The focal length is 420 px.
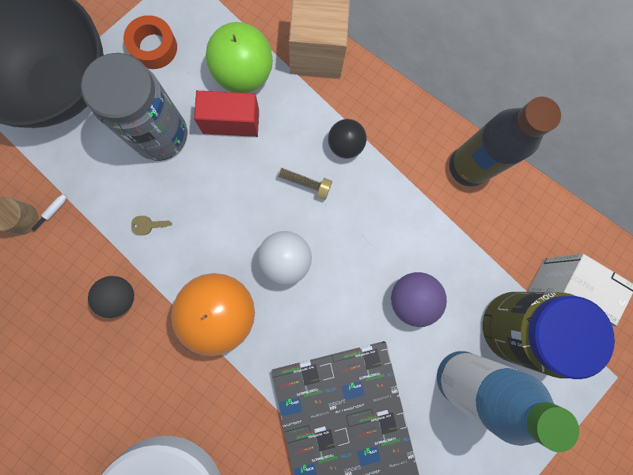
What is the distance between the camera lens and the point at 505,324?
0.411 meters

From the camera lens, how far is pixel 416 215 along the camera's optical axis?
47.8 centimetres

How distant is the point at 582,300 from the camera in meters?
0.367

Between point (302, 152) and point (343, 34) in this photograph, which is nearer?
point (343, 34)

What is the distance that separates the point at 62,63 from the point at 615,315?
0.644m

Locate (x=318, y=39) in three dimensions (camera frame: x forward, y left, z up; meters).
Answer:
(0.426, -0.002, 0.201)

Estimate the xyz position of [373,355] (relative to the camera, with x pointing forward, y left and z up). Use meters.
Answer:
(0.446, -0.060, -0.126)

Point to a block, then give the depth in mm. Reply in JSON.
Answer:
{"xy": [318, 37], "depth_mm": 426}

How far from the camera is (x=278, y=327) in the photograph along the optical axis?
1.494 feet

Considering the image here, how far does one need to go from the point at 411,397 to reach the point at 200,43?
469 millimetres

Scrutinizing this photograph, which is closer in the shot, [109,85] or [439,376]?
[109,85]

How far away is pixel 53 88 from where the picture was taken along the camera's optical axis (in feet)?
1.548

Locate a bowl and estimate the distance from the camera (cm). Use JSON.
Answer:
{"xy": [43, 60], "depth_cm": 47.5}

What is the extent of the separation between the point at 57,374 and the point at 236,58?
37.9cm

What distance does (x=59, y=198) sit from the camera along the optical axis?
453mm

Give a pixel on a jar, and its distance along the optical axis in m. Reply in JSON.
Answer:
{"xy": [134, 105], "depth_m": 0.355}

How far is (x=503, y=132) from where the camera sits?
1.220ft

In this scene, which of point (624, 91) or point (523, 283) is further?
point (624, 91)

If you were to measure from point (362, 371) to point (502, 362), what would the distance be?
0.516 feet

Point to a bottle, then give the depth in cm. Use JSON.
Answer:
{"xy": [506, 401], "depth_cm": 32.5}

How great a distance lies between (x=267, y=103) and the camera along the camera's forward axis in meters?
0.486
